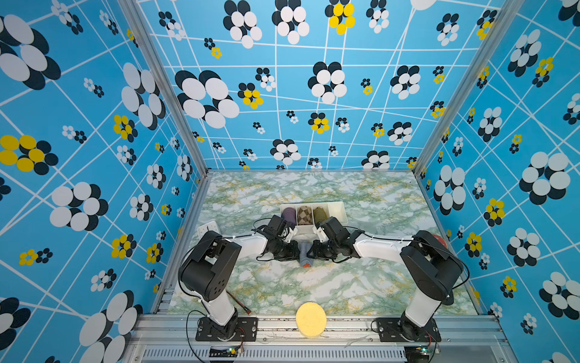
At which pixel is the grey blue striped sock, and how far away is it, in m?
(305, 262), 0.860 m
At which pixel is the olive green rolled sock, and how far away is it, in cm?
(319, 214), 99.0 cm
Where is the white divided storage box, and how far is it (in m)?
(305, 216), 0.975 m
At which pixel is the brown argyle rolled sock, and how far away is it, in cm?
(304, 213), 98.2 cm
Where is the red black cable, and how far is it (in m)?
(248, 312), 0.786 m
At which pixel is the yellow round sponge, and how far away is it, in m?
(311, 318), 0.746 m
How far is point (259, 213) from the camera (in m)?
1.059
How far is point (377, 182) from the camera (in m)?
1.174
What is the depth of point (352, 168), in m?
1.258
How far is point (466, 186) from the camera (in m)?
0.916
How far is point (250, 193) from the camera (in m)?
1.133
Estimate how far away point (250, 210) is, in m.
1.064
